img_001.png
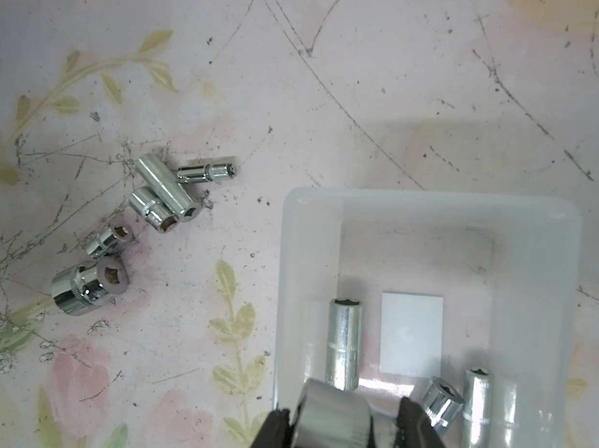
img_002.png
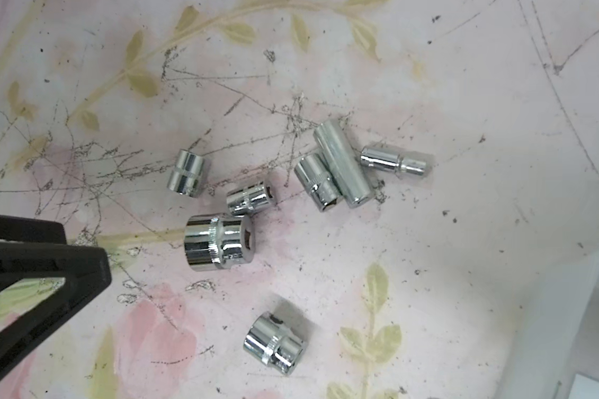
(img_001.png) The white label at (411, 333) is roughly 3.6 centimetres across.
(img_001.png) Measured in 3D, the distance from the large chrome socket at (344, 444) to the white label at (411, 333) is 12.2 centimetres.
